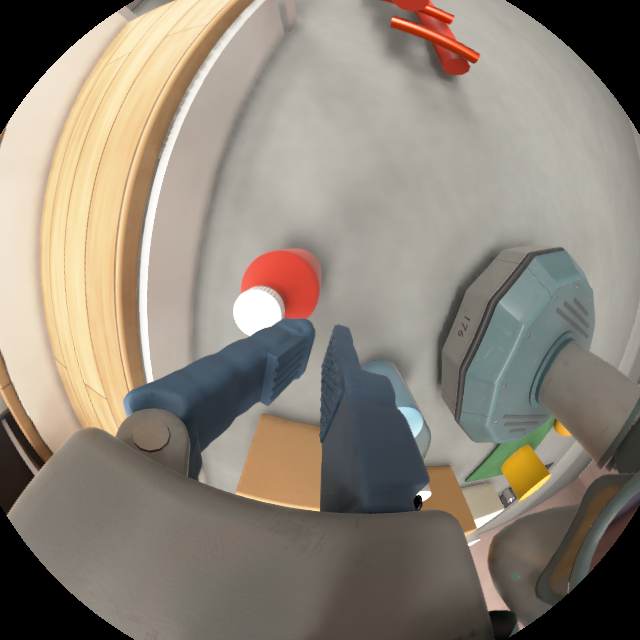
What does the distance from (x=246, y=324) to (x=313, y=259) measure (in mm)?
201

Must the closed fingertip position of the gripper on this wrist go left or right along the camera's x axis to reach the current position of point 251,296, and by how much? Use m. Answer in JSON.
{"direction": "left", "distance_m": 0.059}

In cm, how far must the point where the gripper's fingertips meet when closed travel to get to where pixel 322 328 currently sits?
33.6

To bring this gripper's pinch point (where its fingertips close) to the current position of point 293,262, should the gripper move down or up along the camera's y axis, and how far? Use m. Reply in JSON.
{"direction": "up", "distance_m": 0.080}

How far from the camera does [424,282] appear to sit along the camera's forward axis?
442mm

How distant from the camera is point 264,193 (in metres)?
0.389

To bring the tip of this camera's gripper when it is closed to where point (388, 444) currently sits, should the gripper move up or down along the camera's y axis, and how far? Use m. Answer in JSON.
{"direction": "down", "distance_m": 0.017}

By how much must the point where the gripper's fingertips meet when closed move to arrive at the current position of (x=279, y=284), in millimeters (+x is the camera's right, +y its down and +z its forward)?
(-44, -51, 71)

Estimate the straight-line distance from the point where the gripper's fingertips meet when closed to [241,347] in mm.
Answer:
70

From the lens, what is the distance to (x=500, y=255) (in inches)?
13.99

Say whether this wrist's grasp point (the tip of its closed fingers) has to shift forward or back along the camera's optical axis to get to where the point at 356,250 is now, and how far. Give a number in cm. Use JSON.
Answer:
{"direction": "forward", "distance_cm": 28.1}

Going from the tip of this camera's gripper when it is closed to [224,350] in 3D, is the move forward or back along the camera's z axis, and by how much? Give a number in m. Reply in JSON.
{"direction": "back", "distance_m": 0.065}

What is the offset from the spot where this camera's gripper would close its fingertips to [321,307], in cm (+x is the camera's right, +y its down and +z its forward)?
(-0.1, -4.3, 32.1)

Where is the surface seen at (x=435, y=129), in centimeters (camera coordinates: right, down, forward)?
(26.0, -42.8, 32.2)

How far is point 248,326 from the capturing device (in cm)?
18.1

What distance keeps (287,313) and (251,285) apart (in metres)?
0.048

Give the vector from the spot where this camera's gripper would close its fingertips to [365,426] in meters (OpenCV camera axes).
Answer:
(0.008, 0.013, -0.087)

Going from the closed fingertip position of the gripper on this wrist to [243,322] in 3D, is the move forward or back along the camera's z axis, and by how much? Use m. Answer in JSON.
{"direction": "forward", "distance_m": 0.036}

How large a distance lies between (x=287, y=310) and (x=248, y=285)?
0.053m

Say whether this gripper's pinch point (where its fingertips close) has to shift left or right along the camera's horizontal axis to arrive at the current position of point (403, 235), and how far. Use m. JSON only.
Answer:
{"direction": "right", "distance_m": 0.166}
